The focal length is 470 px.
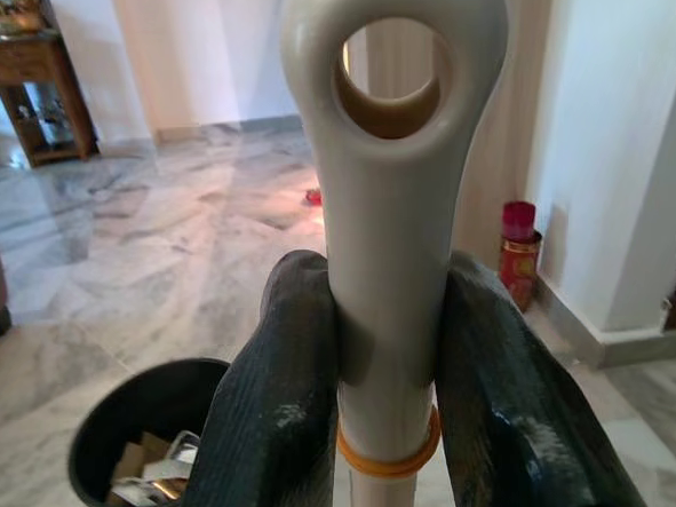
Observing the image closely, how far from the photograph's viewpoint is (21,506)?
88.2 centimetres

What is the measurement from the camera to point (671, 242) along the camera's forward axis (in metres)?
0.863

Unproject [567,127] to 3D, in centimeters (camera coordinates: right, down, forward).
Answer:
(51.1, -28.0, 101.5)

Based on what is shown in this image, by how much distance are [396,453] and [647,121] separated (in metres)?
0.921

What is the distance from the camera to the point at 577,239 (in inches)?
40.50

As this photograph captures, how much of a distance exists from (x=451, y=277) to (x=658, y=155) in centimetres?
90.2

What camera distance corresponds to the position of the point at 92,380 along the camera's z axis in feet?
3.750

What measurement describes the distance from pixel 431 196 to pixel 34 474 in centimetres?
115.4

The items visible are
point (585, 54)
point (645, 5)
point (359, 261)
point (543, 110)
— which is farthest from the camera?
point (543, 110)

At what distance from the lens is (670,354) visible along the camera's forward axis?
1011mm

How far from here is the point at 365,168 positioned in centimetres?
6.3

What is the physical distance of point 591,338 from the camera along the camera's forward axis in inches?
39.39

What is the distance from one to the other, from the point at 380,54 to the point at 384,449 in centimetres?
105.5

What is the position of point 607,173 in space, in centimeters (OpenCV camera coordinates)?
(53.5, -15.9, 90.3)

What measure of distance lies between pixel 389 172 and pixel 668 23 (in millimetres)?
933

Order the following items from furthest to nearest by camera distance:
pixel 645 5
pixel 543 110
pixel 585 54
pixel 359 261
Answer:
pixel 543 110, pixel 585 54, pixel 645 5, pixel 359 261

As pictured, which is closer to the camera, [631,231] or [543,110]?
[631,231]

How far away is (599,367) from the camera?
3.306 ft

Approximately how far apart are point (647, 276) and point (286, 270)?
102.4cm

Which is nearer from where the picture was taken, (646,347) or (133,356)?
(646,347)

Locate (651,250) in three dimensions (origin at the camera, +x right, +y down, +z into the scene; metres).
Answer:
(0.599, -0.007, 0.869)

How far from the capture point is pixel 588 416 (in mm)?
69

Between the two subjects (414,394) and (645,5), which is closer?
(414,394)
